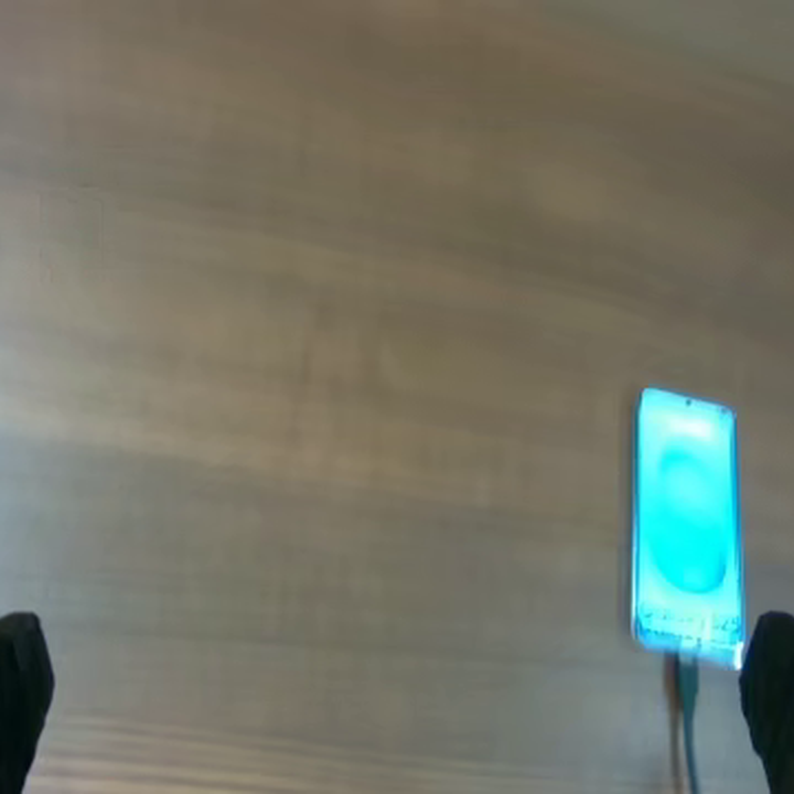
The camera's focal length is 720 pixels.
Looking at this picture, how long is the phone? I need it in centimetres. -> 15.1
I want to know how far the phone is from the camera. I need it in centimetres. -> 40.6
